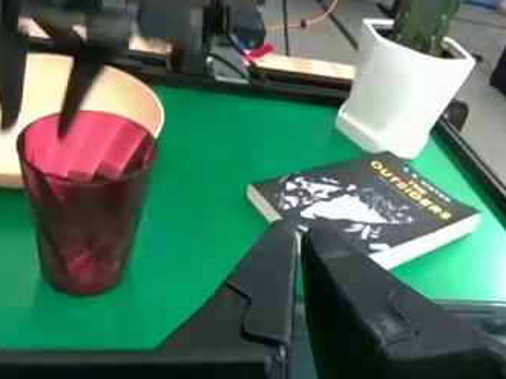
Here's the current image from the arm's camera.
The dark red cup appears at a camera distance of 29.8 cm.
A ruler laid along the dark red cup would read about 12.9 cm.
The true width of the dark red cup is 7.0 cm.
